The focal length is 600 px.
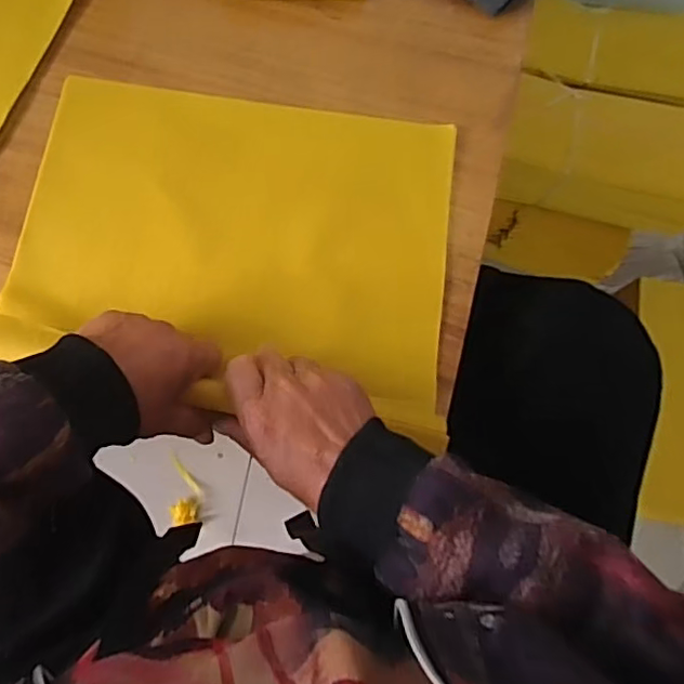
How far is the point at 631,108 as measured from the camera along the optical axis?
77.4 cm

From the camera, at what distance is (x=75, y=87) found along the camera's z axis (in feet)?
1.470

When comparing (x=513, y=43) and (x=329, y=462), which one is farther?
(x=513, y=43)

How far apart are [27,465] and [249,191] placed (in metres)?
0.262

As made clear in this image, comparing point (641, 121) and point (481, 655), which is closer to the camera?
point (481, 655)

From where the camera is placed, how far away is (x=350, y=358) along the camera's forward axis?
43.9 cm

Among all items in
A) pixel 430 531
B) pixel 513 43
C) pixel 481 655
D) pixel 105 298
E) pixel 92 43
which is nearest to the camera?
pixel 481 655

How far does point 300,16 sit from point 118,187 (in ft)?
0.734

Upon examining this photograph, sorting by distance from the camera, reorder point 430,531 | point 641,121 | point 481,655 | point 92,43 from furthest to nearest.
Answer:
1. point 641,121
2. point 92,43
3. point 430,531
4. point 481,655

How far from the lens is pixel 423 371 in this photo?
1.458 feet

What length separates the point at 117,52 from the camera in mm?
465

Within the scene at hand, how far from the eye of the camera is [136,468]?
818 mm

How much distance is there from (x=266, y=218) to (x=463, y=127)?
0.181 meters

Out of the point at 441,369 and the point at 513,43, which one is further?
the point at 513,43

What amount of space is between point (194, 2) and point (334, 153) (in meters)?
0.200

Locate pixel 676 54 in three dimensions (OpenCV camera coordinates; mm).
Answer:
(402, -369, 816)

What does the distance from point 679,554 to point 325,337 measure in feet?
2.381

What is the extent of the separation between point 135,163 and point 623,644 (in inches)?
16.22

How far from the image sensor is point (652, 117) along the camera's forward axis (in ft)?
2.538

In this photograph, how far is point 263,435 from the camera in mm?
362

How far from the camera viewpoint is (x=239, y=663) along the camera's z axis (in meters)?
0.290

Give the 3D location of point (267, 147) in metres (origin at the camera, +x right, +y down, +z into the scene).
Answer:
(-0.063, -0.155, 0.455)

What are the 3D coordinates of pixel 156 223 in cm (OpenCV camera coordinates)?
(-14.6, -9.3, 43.6)
